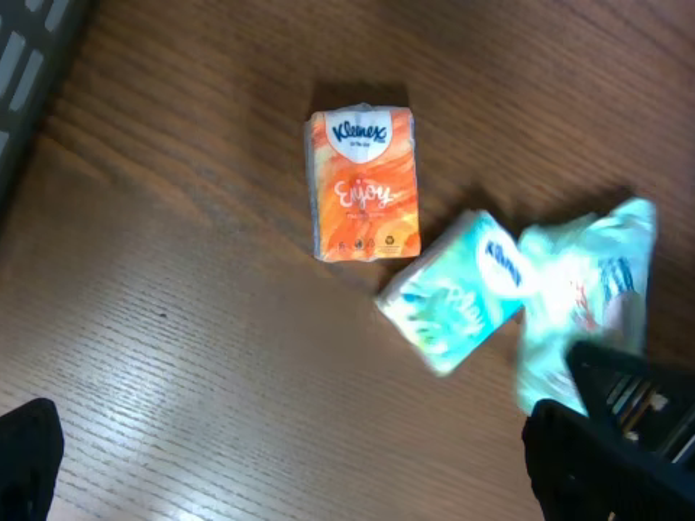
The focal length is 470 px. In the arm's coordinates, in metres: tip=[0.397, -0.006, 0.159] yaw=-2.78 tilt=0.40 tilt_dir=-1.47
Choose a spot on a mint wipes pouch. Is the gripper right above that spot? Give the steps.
Mint wipes pouch: pixel (448, 301)
Where the gripper would land: (254, 302)
Gap right in the picture ~ 0.097 m
Gap up in the picture ~ 0.005 m
Picture right, in the arm's axes = (cos(yaw), sin(yaw)) = (cos(-2.78), sin(-2.78)) = (-0.935, -0.354)
Picture up, in the arm's axes = (-sin(yaw), cos(yaw)) = (0.354, -0.935)
Move = gap right * picture right + gap up * picture up = 0.097 * (-0.935, -0.354) + 0.005 * (0.354, -0.935) = (-0.089, -0.039) m
Target = tip + move = (0.397, -0.006) + (-0.089, -0.039) = (0.308, -0.045) m
Distance to move = sqrt((-0.089)**2 + (-0.039)**2) = 0.097 m
Lined up (within 0.02 m)? 0.097 >= 0.02, so no
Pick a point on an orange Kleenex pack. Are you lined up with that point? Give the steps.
Orange Kleenex pack: pixel (358, 136)
Where the gripper would land: (254, 302)
Gap right in the picture ~ 0.050 m
Gap up in the picture ~ 0.086 m
Picture right, in the arm's axes = (cos(yaw), sin(yaw)) = (cos(-2.78), sin(-2.78)) = (-0.935, -0.354)
Picture up, in the arm's axes = (-sin(yaw), cos(yaw)) = (0.354, -0.935)
Move = gap right * picture right + gap up * picture up = 0.050 * (-0.935, -0.354) + 0.086 * (0.354, -0.935) = (-0.016, -0.098) m
Target = tip + move = (0.397, -0.006) + (-0.016, -0.098) = (0.381, -0.104) m
Distance to move = sqrt((-0.016)**2 + (-0.098)**2) = 0.099 m
Lined up (within 0.02 m)? 0.099 >= 0.02, so no
